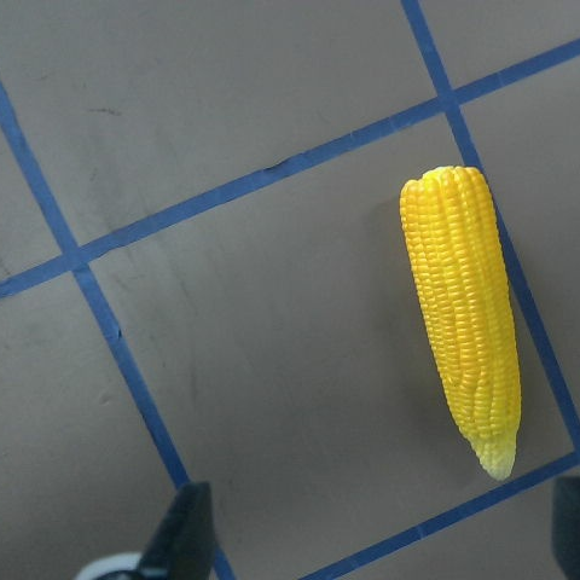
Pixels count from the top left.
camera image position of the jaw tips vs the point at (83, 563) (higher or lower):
Higher.
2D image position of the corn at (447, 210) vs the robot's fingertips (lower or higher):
Higher.
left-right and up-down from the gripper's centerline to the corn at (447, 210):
Right 49mm; up 86mm.
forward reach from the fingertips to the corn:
155mm.
